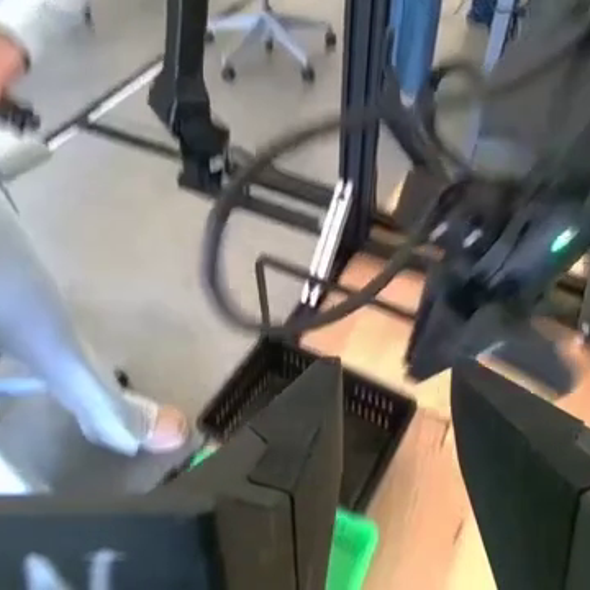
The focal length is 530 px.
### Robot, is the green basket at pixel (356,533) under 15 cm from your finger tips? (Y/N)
N

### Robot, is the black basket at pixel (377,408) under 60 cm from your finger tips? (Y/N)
Y

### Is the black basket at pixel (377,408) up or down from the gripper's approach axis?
down

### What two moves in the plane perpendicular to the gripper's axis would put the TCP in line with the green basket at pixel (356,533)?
left: 0.4 cm and down: 25.2 cm

